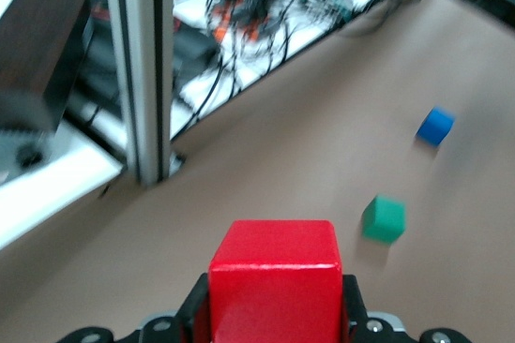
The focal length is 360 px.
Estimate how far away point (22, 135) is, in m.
0.465
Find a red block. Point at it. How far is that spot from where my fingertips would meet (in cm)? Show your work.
Where the fingertips would meet: at (277, 292), depth ≈ 16.4 cm
Red block: at (275, 269), depth ≈ 12.8 cm
Ahead = object depth − fingertip depth = 12.8 − 16.4 = -3.6 cm
Right of the fingertips ≈ 0.2 cm
Down from the fingertips ≈ -2.2 cm
Straight-line distance = √(ahead² + right² + down²) = √((-3.6)² + 0.2² + (-2.2)²) = 4.2 cm
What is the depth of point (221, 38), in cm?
76.8
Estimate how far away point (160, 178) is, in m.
0.520
